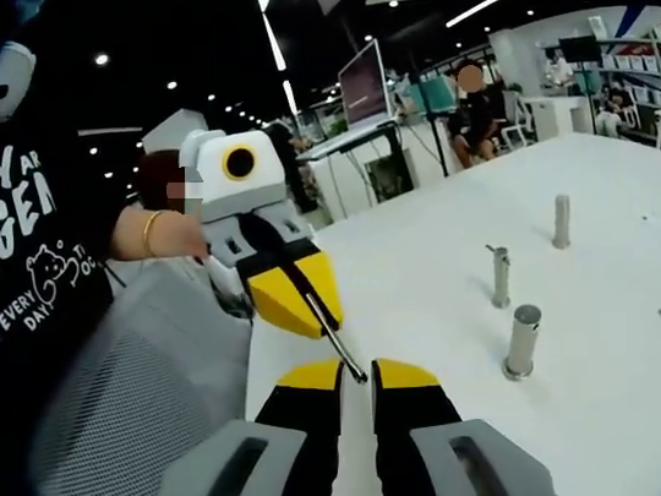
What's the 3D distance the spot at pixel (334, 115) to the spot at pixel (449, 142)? 335.6 centimeters.
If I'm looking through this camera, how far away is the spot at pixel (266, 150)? 18.7 centimeters.
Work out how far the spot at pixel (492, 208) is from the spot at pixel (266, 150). 37.7 centimeters.
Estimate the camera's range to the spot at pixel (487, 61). 366.2 centimeters.
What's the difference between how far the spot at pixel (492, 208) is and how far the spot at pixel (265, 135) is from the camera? 19.2 centimeters.
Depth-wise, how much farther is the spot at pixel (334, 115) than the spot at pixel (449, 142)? 270.8 centimeters.
